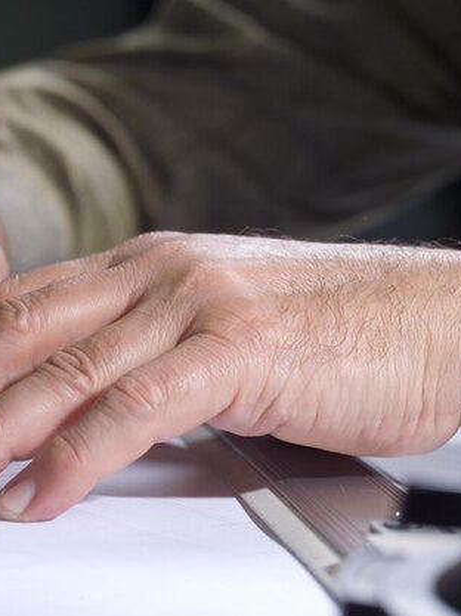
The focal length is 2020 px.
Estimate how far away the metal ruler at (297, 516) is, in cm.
58.4
